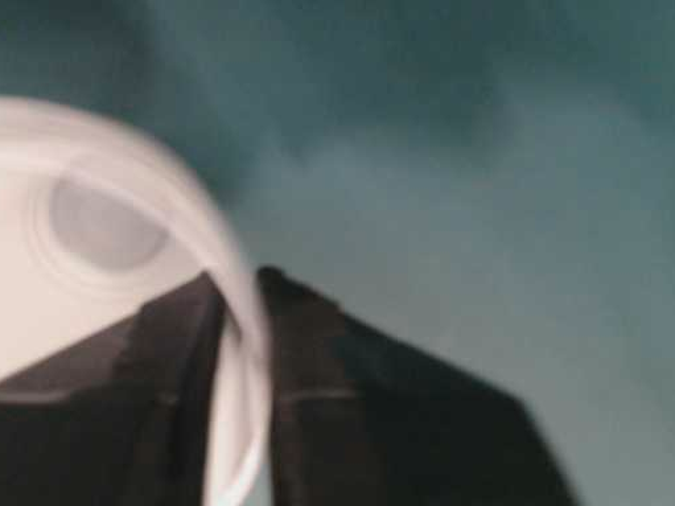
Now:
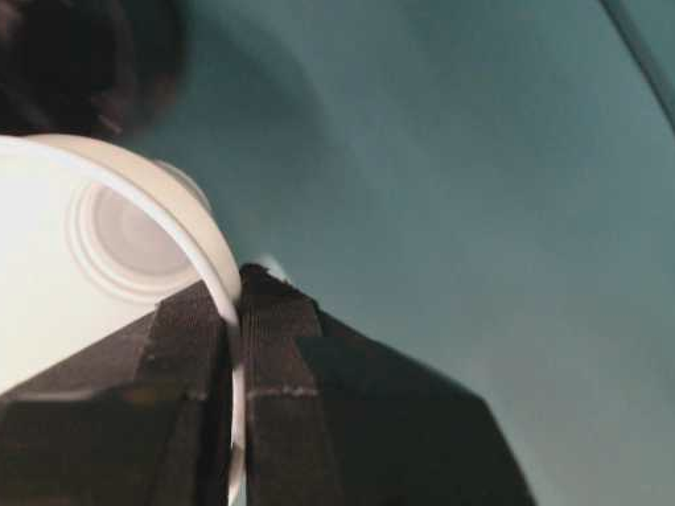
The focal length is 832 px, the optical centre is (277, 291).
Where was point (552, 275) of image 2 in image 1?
[521, 268]
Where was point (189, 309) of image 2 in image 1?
on the gripper
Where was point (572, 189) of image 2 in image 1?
[557, 133]
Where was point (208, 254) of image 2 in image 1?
moved
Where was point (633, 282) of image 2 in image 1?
[642, 278]
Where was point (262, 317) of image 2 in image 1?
on the gripper
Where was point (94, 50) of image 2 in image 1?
out of view
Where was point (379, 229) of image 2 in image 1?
[252, 195]
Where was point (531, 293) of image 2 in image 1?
[487, 295]
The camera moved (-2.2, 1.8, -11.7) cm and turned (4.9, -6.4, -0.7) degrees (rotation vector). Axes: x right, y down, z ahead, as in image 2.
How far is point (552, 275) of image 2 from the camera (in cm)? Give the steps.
Same point in image 1: (521, 268)
Lens distortion: small
Without the rotation = (521, 268) rotated by (-4.9, 6.4, 0.7) degrees = (626, 343)
Shift in x = 626 − 552 = 74 px
Pixels from centre = 626 − 277 = 349 px
Depth = (focal length × move right − pixels from centre × move ahead) ÷ shift = (832 × (-2.2) − 349 × (-11.7)) ÷ 74 = (-1830.4 − (-4083.3)) ÷ 74 = 2252.9 ÷ 74 = 30.4 cm
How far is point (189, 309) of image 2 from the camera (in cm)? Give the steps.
Same point in image 1: it moves with the camera, so can't triangulate
Depth by eye ≈ 10.0 cm
